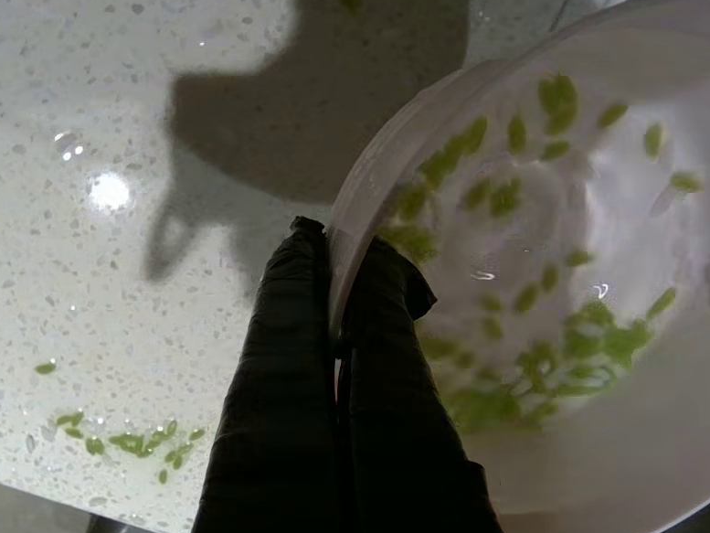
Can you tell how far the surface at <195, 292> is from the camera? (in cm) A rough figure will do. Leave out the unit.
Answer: 25
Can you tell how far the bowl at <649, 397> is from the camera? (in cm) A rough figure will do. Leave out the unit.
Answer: 17
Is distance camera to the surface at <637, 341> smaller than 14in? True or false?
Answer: true
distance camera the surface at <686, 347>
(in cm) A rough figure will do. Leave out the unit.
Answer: 17
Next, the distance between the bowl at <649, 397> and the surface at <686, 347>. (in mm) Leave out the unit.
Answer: 16
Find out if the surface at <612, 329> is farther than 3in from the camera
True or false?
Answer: true
